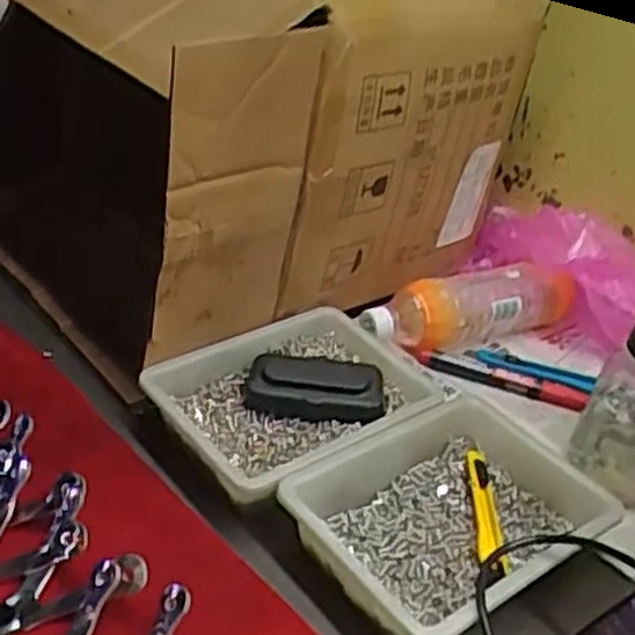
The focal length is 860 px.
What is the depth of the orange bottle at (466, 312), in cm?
79.9
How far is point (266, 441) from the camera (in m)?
0.66
